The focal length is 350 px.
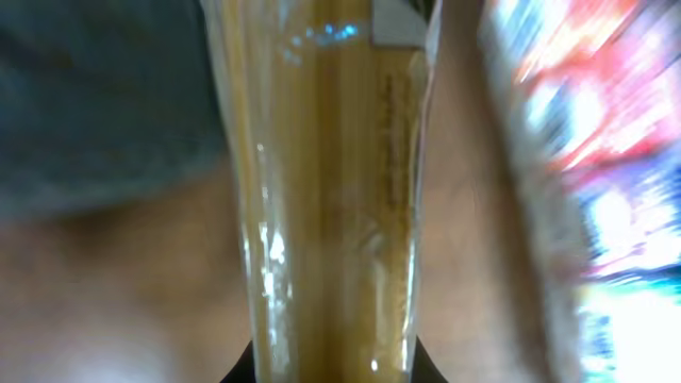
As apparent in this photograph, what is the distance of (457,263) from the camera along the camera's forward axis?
245 millimetres

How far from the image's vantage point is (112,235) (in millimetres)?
312

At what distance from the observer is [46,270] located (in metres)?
0.33

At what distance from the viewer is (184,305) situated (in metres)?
0.29

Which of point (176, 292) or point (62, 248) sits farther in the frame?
point (62, 248)

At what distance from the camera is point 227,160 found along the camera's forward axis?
295 millimetres

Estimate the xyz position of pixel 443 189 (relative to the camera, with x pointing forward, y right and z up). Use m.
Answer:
(0.250, 0.077, 0.000)

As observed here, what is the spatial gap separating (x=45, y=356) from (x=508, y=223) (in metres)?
0.42

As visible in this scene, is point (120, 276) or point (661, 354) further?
point (120, 276)

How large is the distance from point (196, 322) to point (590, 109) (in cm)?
31.3

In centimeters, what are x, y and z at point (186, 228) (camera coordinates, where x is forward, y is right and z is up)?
(29.5, -12.9, -3.2)

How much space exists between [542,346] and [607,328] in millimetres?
70

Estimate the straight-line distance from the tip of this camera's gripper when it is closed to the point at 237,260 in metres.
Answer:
0.21

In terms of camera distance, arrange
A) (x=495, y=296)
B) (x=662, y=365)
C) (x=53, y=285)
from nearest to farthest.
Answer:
(x=662, y=365)
(x=495, y=296)
(x=53, y=285)

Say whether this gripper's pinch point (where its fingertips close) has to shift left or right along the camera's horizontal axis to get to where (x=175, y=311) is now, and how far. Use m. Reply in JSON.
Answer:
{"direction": "left", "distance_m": 0.139}

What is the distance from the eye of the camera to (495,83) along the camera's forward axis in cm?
24.5

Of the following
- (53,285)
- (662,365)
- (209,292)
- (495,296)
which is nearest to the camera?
(662,365)

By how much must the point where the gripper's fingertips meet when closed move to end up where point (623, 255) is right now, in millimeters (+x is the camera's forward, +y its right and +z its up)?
(73, 140, 3)

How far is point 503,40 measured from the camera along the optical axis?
0.639ft

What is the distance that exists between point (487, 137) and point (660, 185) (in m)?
0.10

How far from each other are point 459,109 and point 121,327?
0.34m

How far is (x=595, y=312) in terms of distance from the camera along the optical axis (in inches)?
6.80

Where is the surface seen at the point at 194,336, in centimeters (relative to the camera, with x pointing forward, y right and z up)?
(28.8, -12.0, -12.3)

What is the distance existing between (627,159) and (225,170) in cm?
26.8

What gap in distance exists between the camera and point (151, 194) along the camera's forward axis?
303mm

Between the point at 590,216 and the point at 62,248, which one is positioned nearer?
the point at 590,216

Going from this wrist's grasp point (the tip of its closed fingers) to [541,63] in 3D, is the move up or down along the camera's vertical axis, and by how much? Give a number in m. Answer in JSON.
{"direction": "up", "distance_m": 0.103}
